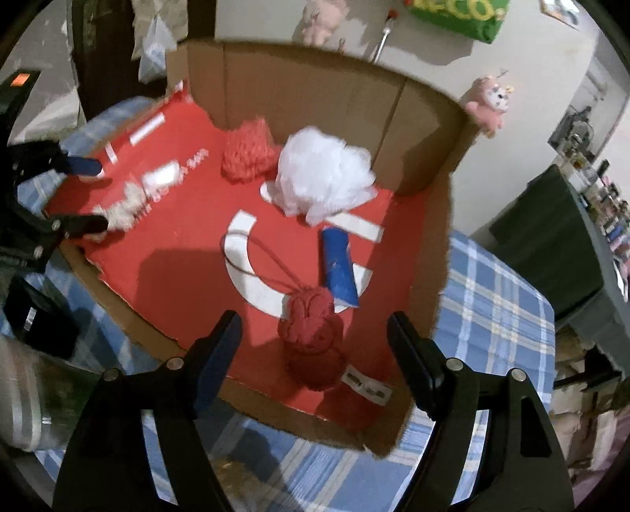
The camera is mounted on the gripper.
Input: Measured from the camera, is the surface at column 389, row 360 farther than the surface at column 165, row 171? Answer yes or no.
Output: no
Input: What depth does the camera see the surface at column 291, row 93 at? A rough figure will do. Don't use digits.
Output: twenty-three centimetres
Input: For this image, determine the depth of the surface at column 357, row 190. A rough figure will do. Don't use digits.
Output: twenty-one centimetres
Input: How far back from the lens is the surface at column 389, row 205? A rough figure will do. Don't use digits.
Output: twenty-seven centimetres
